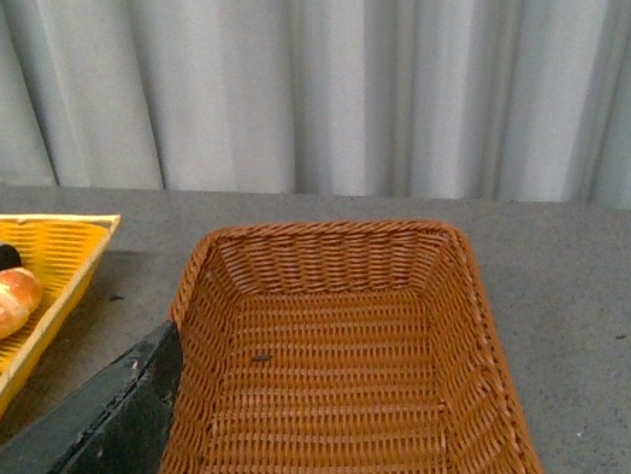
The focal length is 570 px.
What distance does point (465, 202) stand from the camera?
710mm

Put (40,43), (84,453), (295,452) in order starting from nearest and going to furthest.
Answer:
1. (84,453)
2. (295,452)
3. (40,43)

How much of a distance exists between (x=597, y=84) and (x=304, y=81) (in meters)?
0.343

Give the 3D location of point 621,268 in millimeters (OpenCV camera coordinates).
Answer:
(323, 34, 573)

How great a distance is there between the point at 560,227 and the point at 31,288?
1.839 feet

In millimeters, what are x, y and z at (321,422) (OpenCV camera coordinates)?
(5, 134, 419)

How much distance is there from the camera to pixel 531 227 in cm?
65.3

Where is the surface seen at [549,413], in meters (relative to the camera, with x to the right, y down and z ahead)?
(0.178, 0.135, 0.424)

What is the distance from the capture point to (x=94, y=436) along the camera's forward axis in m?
0.076

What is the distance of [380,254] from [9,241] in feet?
1.235

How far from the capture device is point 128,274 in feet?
1.984

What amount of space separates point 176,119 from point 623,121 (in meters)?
0.552

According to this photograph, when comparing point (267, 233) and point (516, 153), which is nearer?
point (267, 233)

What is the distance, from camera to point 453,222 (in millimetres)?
669

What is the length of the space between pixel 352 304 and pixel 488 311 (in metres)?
0.138

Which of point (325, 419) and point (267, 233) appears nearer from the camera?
point (325, 419)

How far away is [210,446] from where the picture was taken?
1.339 ft

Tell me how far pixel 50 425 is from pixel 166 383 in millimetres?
19

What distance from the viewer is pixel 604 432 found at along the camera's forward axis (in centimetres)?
40.8

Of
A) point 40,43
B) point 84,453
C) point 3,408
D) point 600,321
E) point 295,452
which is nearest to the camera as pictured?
point 84,453

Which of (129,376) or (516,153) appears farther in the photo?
(516,153)

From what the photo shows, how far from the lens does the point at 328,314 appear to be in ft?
1.693

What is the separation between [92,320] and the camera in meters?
0.547
